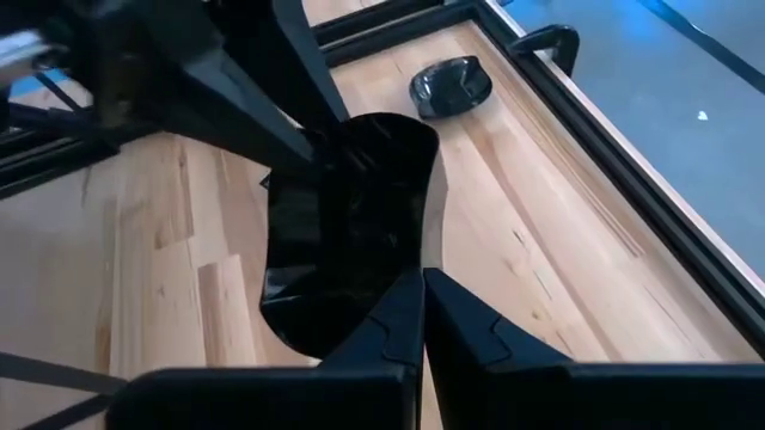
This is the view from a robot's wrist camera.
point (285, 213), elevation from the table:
20.8 centimeters
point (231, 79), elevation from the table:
25.2 centimeters
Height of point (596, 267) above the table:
0.0 centimeters
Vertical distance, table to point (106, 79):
26.7 centimeters
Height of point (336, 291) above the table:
20.0 centimeters
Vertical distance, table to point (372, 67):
0.0 centimeters
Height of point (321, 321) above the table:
19.5 centimeters
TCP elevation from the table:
22.4 centimeters
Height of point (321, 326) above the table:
19.4 centimeters
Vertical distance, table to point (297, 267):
20.0 centimeters
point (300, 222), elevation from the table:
20.7 centimeters
